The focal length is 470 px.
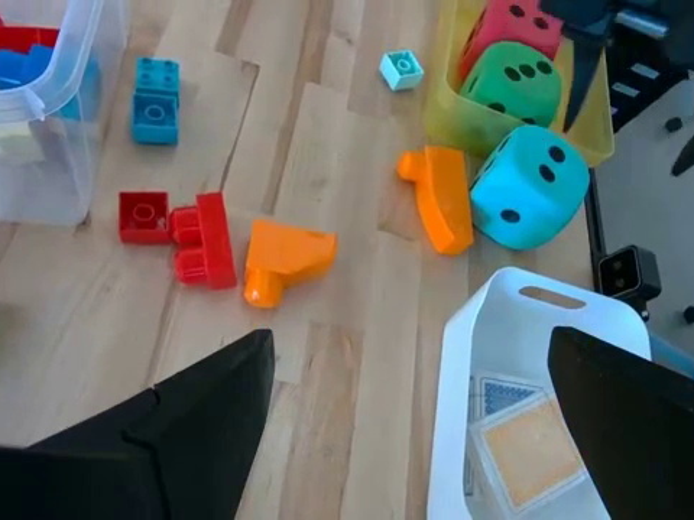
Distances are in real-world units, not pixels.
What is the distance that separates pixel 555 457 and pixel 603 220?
0.287 metres

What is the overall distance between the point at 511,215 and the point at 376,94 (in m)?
0.184

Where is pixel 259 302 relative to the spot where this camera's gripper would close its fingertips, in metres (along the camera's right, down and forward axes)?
(-0.077, 0.010, 0.224)

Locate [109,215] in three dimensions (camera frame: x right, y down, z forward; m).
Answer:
(-0.172, -0.032, 0.348)

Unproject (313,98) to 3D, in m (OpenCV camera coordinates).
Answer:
(-0.032, -0.153, 0.447)

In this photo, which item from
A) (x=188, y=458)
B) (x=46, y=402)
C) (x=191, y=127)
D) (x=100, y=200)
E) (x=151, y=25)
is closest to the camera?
(x=188, y=458)

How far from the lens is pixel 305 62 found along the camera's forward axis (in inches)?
18.24

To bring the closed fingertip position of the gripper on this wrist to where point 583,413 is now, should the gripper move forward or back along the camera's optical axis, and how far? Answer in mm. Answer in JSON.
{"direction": "back", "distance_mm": 19}

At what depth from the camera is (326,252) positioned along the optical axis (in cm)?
35.0

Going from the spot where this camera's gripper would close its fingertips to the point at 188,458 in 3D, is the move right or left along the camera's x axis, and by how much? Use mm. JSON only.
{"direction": "left", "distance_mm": 39}

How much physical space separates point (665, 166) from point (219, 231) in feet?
7.402

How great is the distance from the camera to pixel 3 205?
32.3cm

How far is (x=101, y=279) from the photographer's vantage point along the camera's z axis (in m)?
0.328

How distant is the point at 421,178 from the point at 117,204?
0.809ft

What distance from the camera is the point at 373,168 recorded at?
1.423 ft

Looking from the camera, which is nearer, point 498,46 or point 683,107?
point 498,46

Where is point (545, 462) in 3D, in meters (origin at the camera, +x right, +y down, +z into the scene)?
(0.139, 0.142, 0.317)

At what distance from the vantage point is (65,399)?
293mm

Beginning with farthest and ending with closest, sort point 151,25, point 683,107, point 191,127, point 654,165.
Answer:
1. point 683,107
2. point 654,165
3. point 151,25
4. point 191,127

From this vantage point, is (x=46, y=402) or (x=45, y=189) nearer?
(x=46, y=402)

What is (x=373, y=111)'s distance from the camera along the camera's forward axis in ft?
1.516

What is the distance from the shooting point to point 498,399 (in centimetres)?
34.5

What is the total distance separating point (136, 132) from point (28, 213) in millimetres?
94

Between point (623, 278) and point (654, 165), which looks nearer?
point (623, 278)

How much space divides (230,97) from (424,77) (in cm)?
21.0

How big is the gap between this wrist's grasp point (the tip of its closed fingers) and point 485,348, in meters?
0.285

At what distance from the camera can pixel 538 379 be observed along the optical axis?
1.244ft
